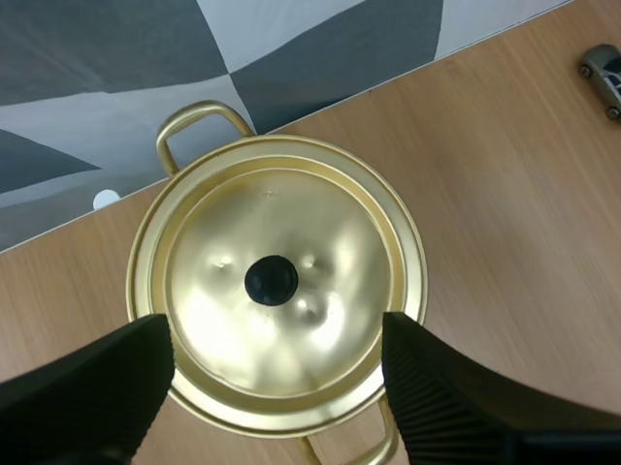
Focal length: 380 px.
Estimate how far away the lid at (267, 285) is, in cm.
21.6
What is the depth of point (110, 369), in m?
0.087
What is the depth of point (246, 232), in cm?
22.1
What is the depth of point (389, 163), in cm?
29.7
